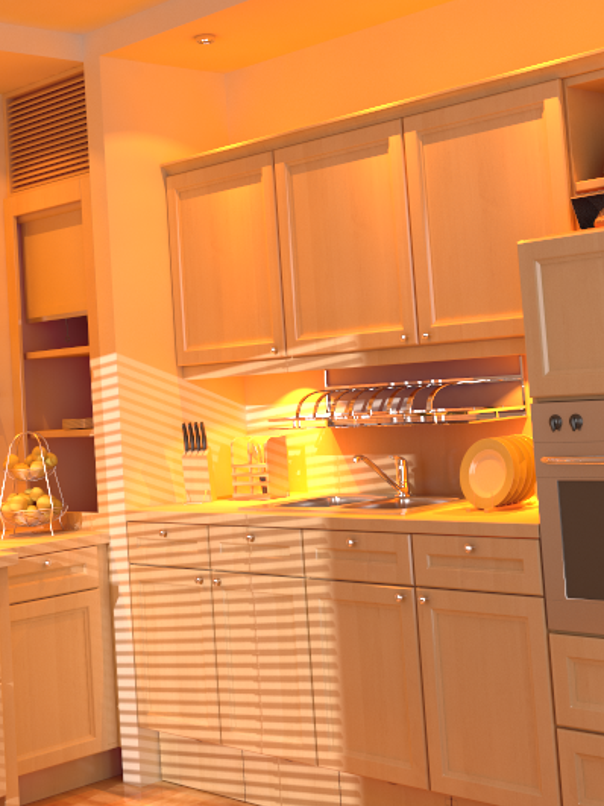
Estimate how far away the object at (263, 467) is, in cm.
490.2
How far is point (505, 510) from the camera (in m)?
3.950
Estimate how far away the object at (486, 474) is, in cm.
393.1
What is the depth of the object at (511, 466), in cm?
395.0
